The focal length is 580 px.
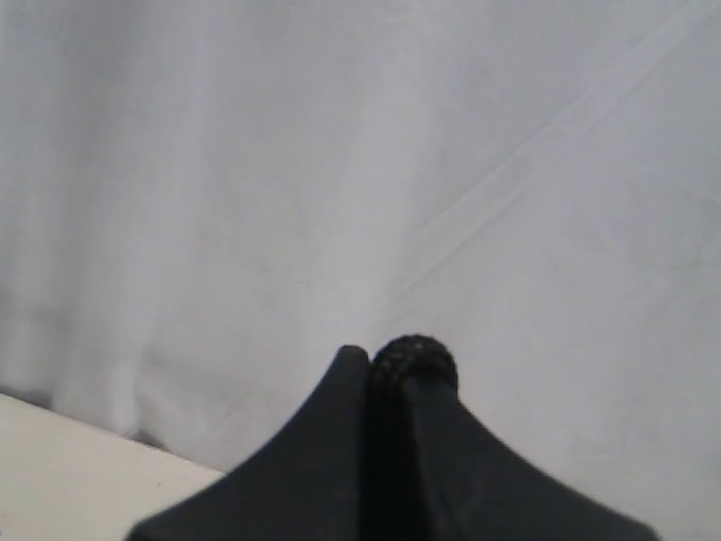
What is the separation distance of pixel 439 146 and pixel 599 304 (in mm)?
205

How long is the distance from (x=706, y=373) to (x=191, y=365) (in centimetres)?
51.2

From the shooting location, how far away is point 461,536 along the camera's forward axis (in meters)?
0.054

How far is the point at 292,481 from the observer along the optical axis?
6.8cm

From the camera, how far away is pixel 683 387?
1.787 feet

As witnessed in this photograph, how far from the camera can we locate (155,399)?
66.6cm

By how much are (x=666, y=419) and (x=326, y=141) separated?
16.27 inches

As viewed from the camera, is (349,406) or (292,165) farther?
(292,165)

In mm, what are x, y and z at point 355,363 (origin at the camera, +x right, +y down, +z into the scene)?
(-1, 17, 105)

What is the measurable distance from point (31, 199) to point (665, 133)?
2.008ft

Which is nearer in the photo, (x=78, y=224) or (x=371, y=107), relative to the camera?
(x=371, y=107)

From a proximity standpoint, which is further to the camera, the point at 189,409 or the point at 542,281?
the point at 189,409

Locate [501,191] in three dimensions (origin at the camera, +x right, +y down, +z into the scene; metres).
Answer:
(0.126, -0.071, 0.517)

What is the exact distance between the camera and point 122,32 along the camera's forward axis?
0.537m

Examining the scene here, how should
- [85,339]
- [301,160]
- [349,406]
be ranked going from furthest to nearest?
[85,339] > [301,160] > [349,406]

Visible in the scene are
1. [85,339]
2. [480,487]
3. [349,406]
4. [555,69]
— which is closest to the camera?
[480,487]

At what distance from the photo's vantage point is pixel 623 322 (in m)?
0.535

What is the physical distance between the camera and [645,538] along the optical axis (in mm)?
55

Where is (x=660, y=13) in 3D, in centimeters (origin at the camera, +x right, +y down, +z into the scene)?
(23.4, -20.0, 44.9)

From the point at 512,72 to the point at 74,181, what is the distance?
441mm

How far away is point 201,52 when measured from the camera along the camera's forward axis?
20.83 inches

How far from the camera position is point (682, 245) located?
503 mm

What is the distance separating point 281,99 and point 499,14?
7.94 inches
